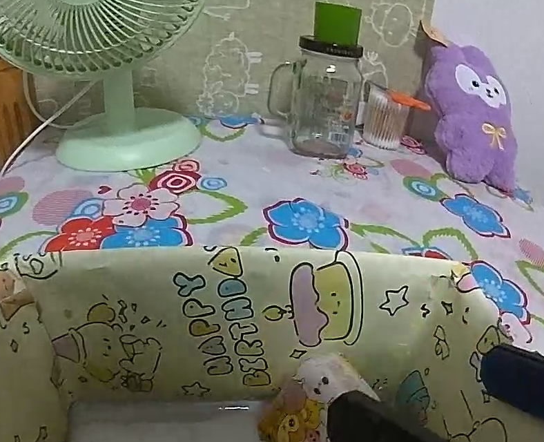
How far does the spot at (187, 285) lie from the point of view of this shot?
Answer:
approx. 15.6 cm
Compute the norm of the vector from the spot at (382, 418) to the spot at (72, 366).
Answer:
approx. 14.4 cm
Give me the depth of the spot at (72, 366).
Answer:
approx. 16.6 cm
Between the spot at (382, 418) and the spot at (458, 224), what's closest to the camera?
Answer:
the spot at (382, 418)
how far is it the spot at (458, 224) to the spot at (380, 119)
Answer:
approx. 20.3 cm
